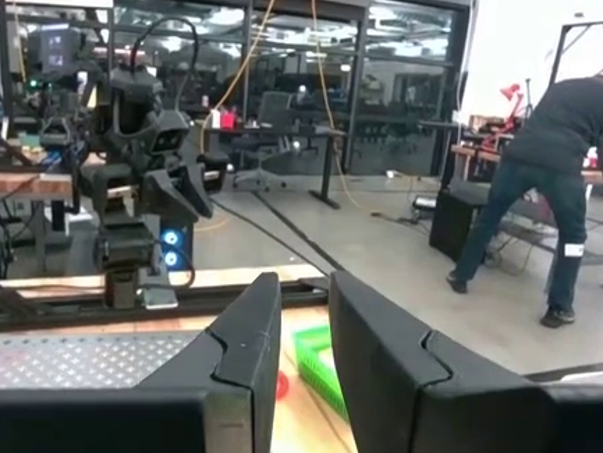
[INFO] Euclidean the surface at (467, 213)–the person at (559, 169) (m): 0.92
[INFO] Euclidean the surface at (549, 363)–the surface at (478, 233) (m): 0.90
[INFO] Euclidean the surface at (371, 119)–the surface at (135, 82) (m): 5.00
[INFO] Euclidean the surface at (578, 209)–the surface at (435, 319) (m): 1.00
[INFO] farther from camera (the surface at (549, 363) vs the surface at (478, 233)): surface at (478, 233)
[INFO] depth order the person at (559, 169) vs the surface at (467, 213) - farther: surface at (467, 213)
